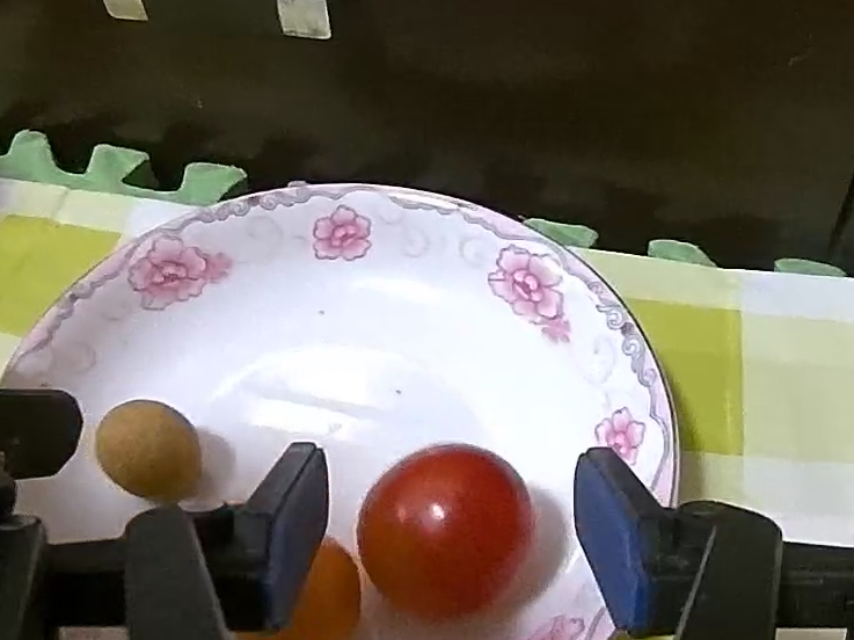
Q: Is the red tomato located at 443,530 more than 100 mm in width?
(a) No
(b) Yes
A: (a) No
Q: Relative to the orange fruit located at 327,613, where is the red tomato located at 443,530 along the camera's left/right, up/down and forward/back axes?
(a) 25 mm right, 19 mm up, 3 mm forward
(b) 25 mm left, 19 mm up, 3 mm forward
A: (a) 25 mm right, 19 mm up, 3 mm forward
